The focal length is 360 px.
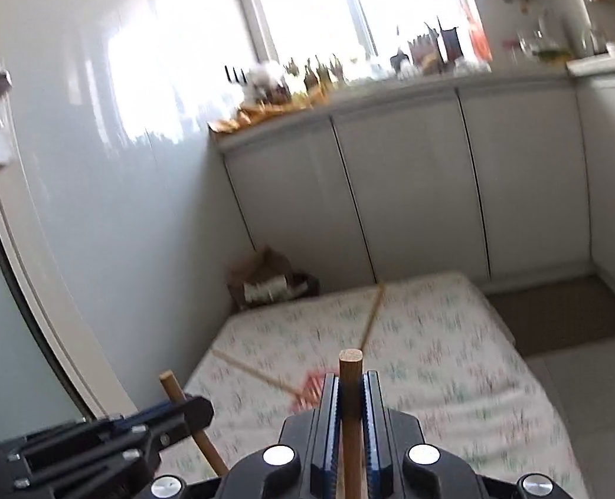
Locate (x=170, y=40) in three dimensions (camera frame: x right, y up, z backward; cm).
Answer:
(-46.0, 69.1, -99.0)

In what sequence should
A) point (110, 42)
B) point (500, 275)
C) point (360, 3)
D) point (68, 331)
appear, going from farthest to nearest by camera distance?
point (360, 3) > point (500, 275) > point (110, 42) > point (68, 331)

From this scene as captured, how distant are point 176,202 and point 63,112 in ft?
1.37

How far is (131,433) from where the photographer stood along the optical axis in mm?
131

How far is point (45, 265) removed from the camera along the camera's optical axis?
42.5 centimetres

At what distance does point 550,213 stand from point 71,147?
4.374 ft

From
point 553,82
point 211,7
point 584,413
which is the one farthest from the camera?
point 211,7

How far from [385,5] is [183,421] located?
1.88 m

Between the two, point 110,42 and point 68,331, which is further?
point 110,42

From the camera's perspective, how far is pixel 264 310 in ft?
2.90

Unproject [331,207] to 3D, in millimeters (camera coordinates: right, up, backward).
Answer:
(78, 136, -1183)

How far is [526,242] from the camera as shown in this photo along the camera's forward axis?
41.73 inches

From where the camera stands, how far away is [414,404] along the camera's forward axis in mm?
452

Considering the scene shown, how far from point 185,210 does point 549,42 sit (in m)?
1.45

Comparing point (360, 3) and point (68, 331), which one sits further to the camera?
point (360, 3)

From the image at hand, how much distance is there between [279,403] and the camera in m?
0.55

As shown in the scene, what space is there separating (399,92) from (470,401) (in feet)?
2.96

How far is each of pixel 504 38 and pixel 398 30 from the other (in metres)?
0.50

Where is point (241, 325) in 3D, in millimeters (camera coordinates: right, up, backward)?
(-159, -176, -841)

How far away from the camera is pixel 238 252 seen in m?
1.21

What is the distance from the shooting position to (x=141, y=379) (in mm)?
674

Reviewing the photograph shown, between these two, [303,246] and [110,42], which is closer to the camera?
[110,42]

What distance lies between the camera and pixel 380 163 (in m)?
1.10
